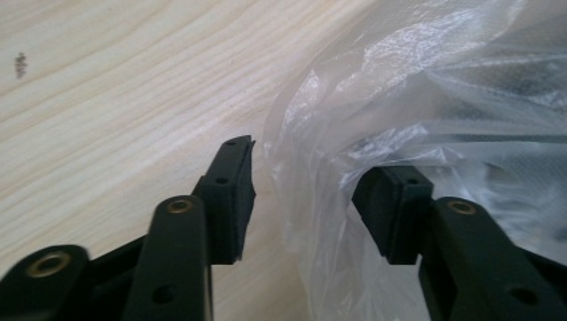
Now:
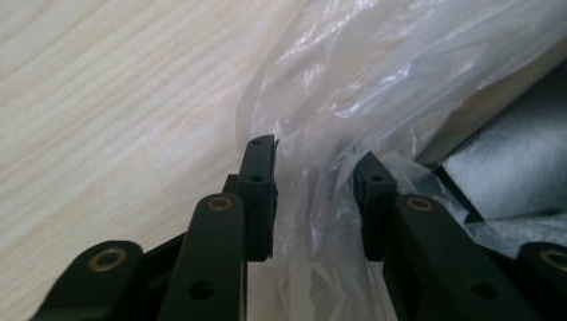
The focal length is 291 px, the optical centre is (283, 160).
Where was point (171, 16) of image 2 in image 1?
[230, 42]
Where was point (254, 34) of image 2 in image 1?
[291, 59]
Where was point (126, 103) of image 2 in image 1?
[190, 101]
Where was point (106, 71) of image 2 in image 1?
[176, 77]
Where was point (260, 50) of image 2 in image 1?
[294, 71]
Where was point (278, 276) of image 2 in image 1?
[299, 242]
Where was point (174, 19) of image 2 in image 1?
[232, 44]
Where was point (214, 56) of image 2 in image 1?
[260, 73]
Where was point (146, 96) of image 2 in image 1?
[206, 98]
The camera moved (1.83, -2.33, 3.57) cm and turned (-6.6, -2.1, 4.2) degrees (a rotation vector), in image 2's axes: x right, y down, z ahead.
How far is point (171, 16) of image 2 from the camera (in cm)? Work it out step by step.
Same point in image 1: (230, 42)
Lens distortion: small
Without the rotation = (230, 42) rotated by (6.6, 2.1, -4.2) degrees = (228, 6)
Disparity in x = 228 - 171 = 57 px
Pixels from centre = 228 - 283 = -55 px
Depth = (focal length · move right - pixels from centre · move ahead) / disparity = (291 · 1.83 - (-55) · 3.57) / 57 = (532.53 - (-196.35)) / 57 = 728.88 / 57 = 12.8 cm
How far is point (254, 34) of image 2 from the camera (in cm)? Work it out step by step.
Same point in image 1: (291, 59)
Lens distortion: small
Without the rotation = (291, 59) rotated by (6.6, 2.1, -4.2) degrees = (293, 19)
Disparity in x = 293 - 254 = 39 px
Pixels from centre = 293 - 283 = 10 px
Depth = (focal length · move right - pixels from centre · move ahead) / disparity = (291 · 1.83 - 10 · 3.57) / 39 = (532.53 - 35.7) / 39 = 496.83 / 39 = 12.7 cm
